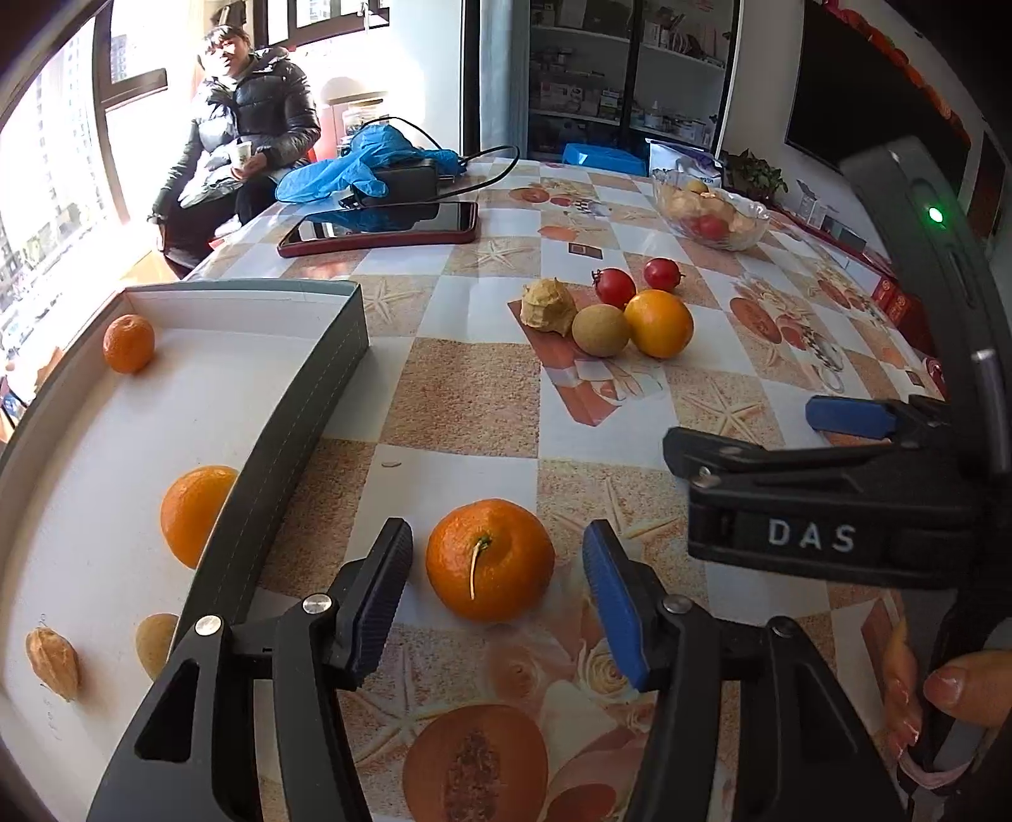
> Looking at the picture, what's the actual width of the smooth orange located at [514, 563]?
35 mm.
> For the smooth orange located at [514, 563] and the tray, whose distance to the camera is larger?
The tray.
